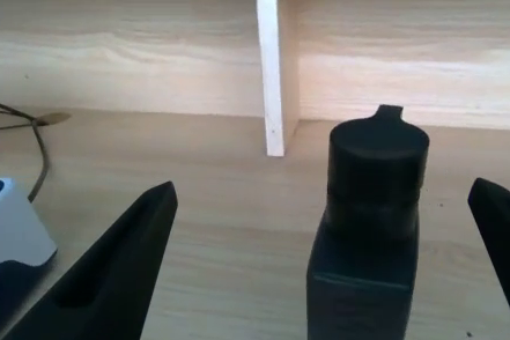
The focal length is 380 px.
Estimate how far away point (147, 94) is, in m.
0.506
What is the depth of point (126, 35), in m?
0.463
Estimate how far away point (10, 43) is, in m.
0.511
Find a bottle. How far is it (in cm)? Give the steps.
Pixel: (363, 288)
Opposite edges: (314, 246), (417, 260)
Apparent span = √((417 − 314)² + (260 − 246)²) = 104 px
Real span ≈ 3.3 cm
Distance from the camera = focal length × real span / apparent span = 380 × 3.3 / 104 = 12.1 cm
